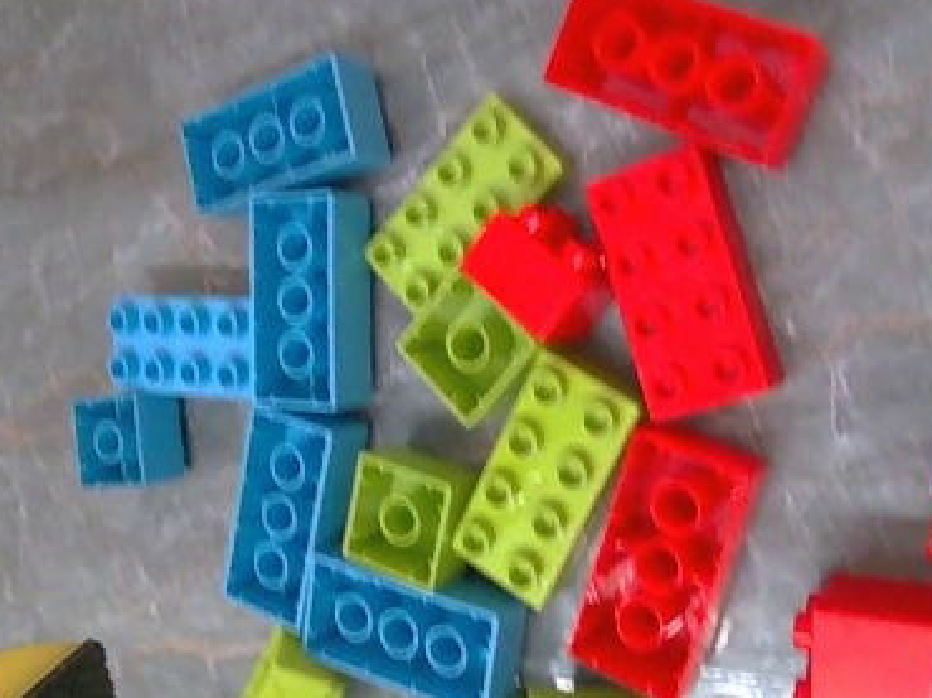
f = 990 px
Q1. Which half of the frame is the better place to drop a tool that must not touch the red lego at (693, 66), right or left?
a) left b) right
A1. a

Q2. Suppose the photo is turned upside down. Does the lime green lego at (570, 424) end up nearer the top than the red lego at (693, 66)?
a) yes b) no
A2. a

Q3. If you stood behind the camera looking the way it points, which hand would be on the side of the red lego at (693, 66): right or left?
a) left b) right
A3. b

